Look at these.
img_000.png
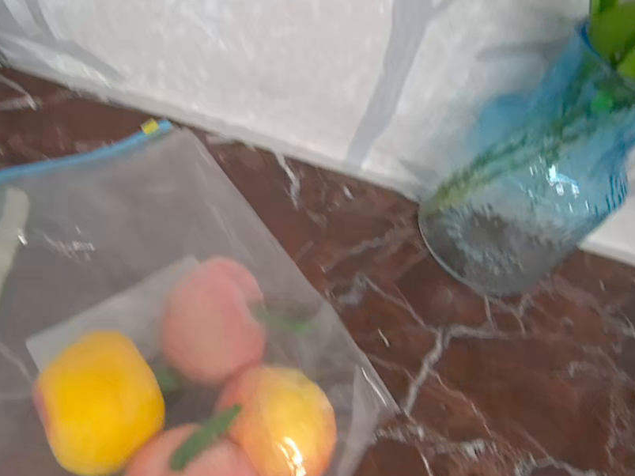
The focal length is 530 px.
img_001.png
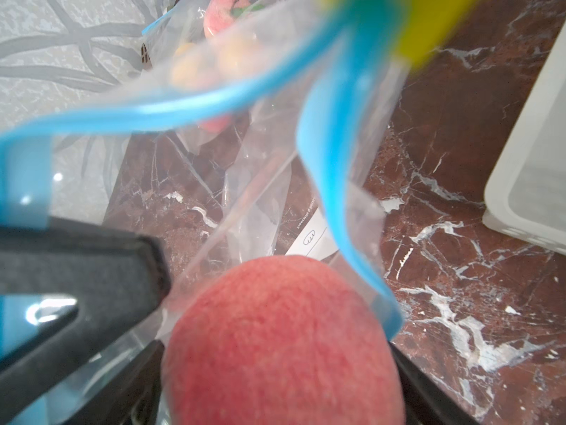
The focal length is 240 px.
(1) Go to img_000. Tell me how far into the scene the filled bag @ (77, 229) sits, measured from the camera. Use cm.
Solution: It's roughly 40.2 centimeters from the lens.
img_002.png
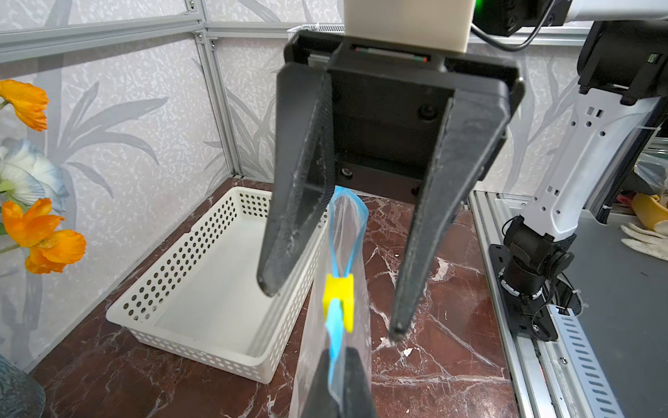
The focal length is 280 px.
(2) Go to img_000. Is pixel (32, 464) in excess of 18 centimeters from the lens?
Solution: Yes
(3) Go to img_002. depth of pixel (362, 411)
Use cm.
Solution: Around 6.8 centimeters.
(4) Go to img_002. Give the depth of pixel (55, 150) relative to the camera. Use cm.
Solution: 46.4 centimeters or so.
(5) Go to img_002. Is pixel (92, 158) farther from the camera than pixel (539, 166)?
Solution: No
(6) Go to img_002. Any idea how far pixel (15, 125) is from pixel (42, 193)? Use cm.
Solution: Approximately 16.0 centimeters.
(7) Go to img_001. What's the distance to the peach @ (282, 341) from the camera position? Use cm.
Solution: Looks like 6.5 centimeters.
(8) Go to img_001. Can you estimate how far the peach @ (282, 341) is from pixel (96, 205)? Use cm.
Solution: About 66.5 centimeters apart.
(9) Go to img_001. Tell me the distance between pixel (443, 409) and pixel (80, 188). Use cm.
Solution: Estimated: 68.5 centimeters.
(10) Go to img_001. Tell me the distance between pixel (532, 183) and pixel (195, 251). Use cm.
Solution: About 38.7 centimeters.
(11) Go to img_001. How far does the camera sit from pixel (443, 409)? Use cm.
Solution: 6.4 centimeters or so.
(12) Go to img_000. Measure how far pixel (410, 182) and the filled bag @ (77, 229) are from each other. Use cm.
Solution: I get 32.1 centimeters.
